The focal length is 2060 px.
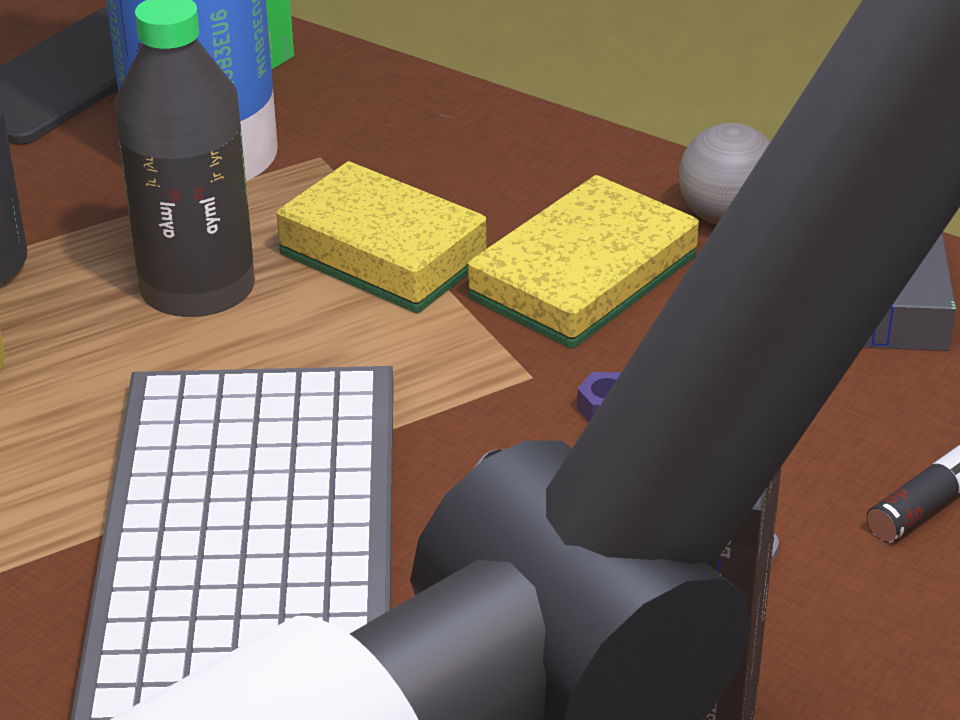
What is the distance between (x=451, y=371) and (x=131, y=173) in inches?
7.48

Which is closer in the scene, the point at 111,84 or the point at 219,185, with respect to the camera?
the point at 219,185

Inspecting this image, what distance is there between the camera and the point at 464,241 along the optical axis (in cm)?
109.4

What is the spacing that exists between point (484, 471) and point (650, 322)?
54.7cm

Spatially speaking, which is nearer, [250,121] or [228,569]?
[228,569]

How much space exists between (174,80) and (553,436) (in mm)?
254

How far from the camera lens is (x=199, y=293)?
107.5cm

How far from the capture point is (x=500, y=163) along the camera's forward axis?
1.200 m

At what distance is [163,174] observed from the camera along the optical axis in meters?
1.030

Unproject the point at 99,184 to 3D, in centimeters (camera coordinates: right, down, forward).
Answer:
(-21.9, -10.1, 118.7)

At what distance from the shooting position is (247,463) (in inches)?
37.93

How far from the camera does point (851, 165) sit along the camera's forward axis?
47.8 centimetres

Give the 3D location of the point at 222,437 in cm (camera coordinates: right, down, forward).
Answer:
(-12.2, 3.7, 97.8)

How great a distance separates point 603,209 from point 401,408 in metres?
0.177

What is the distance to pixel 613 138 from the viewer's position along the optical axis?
4.006 feet

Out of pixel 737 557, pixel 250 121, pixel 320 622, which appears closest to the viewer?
pixel 320 622

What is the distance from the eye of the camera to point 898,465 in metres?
0.984
